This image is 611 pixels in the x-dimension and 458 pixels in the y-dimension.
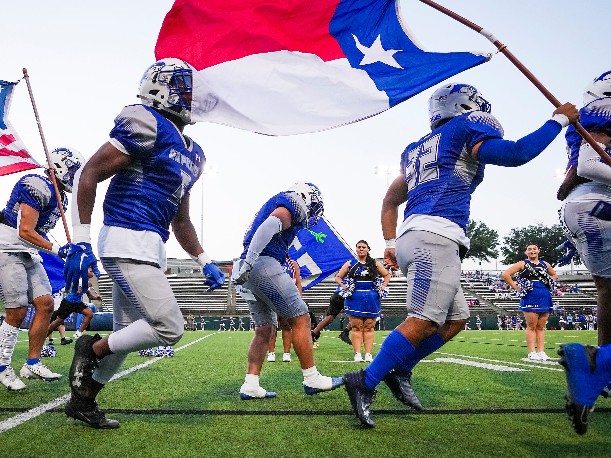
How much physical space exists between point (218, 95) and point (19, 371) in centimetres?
461

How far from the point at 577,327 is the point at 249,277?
119ft

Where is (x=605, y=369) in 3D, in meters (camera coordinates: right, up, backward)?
(1.32, -0.62, -2.25)

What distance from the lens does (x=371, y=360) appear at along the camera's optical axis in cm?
841

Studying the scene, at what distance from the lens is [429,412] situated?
3614mm

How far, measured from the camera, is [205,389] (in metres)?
4.79

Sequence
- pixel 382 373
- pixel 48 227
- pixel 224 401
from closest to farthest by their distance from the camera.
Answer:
1. pixel 382 373
2. pixel 224 401
3. pixel 48 227

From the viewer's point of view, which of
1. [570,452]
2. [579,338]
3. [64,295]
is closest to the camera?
[570,452]

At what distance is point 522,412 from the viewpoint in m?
3.62

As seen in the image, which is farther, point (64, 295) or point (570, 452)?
point (64, 295)

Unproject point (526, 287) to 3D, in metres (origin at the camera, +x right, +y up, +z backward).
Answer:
(4.14, -1.10, -9.45)

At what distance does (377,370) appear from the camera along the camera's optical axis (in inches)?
125

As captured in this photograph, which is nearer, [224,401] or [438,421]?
[438,421]

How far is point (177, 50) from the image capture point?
13.9 ft

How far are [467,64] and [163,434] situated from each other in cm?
359

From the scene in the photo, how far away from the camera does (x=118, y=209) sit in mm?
3011

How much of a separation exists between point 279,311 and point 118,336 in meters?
1.75

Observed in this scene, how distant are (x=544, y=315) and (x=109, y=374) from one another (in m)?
8.41

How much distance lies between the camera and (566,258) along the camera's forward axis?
493cm

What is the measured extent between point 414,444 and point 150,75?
9.12 feet

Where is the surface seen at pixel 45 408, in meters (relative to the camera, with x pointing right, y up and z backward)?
(-1.98, -1.37, -3.59)

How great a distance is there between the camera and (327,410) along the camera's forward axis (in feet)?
12.2
